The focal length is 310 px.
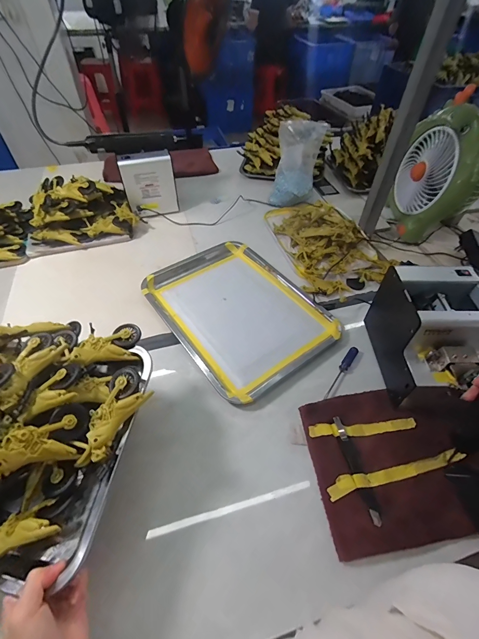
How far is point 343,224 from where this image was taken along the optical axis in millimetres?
722

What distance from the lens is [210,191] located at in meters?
0.968

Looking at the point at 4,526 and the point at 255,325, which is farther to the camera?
the point at 255,325

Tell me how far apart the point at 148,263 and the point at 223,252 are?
0.175 metres

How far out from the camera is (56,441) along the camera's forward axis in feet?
1.068

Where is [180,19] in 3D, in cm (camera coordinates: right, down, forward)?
(-29.0, -146.2, 149.1)

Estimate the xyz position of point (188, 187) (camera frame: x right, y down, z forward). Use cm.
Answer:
(-15.8, -41.2, 95.2)

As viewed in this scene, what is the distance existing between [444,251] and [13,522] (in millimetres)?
943

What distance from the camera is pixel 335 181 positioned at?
36.79 inches

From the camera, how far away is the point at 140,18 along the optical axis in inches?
65.25

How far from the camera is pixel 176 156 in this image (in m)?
0.997

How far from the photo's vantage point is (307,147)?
29.41 inches

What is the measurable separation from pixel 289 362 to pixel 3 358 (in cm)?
41.9

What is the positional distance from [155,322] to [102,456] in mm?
286

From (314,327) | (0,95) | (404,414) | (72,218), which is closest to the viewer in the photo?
(404,414)

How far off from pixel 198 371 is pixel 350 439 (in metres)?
0.256

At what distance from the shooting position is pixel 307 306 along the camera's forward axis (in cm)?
60.7

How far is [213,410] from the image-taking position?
1.584 feet

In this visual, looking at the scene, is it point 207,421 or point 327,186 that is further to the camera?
point 327,186

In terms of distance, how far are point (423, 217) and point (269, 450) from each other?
62.3cm

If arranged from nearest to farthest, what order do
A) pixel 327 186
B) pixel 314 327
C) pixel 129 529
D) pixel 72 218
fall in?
1. pixel 129 529
2. pixel 314 327
3. pixel 72 218
4. pixel 327 186

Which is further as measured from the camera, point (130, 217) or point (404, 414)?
point (130, 217)

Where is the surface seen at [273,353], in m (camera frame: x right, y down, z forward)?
(0.061, 0.060, 0.552)
